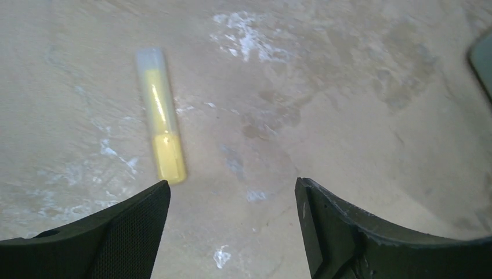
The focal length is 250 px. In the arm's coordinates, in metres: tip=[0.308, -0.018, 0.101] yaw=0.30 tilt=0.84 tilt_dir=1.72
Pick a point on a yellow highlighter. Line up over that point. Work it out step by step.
Yellow highlighter: pixel (151, 66)
Spot straight below the gripper: (224, 166)
Error right in the picture ≈ -0.063 m
Error up in the picture ≈ 0.087 m
Picture right, in the arm's axes = (cos(yaw), sin(yaw)) = (cos(0.30), sin(0.30)) = (0.955, 0.296)
Picture up, in the arm's axes = (-sin(yaw), cos(yaw)) = (-0.296, 0.955)
Move = error right × picture right + error up × picture up = -0.063 × (0.955, 0.296) + 0.087 × (-0.296, 0.955) = (-0.086, 0.064) m
New position = tip + move = (0.308, -0.018) + (-0.086, 0.064) = (0.222, 0.046) m
Length of the move = √((-0.086)² + 0.064²) = 0.107 m
Already lined up (within 0.02 m)? 0.107 ≥ 0.02, so no
